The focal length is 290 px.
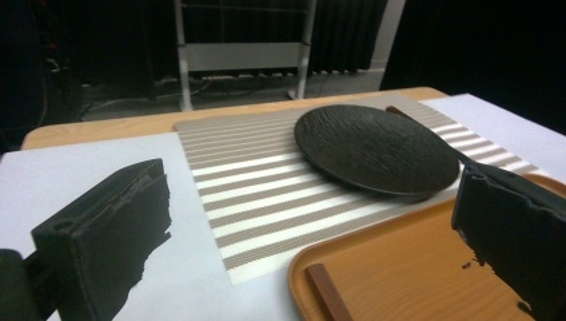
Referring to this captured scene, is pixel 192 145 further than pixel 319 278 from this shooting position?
Yes

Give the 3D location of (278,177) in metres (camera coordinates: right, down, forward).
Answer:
(-0.004, 0.019, 0.330)

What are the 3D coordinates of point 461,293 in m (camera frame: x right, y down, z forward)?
(0.143, 0.106, 0.229)

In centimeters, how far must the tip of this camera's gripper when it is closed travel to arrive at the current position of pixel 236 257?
15.3

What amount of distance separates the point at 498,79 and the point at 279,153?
1149 millimetres

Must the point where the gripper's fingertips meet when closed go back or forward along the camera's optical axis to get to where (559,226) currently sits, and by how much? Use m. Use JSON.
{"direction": "back", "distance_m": 0.055}

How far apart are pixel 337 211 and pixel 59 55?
5.960 feet

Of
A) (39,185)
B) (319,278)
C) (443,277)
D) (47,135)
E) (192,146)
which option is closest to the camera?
(319,278)

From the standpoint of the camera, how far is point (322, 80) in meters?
2.432

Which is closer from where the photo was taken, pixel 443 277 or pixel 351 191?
pixel 443 277

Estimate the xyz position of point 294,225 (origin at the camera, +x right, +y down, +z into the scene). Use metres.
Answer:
(0.012, 0.062, 0.274)

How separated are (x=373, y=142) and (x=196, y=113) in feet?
0.940

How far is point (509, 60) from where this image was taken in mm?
1053

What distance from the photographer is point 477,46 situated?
46.45 inches

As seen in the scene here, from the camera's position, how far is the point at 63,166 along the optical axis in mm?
306

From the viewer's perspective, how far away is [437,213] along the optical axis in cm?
29.9

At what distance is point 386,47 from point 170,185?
2.857 m

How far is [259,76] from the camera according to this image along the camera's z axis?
91.44 inches

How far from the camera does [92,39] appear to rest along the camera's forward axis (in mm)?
1484

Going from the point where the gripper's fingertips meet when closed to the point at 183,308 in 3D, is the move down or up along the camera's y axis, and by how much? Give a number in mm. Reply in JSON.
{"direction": "down", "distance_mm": 96}

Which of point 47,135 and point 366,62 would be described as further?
point 366,62

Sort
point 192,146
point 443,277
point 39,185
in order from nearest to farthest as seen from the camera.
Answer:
1. point 443,277
2. point 39,185
3. point 192,146

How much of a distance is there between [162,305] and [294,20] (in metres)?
1.988

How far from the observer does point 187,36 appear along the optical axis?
1.666 meters

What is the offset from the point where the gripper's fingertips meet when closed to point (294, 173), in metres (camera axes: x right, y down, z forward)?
(0.004, 0.009, 0.228)

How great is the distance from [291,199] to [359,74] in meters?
2.650

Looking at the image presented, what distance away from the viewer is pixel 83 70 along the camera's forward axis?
1.600m
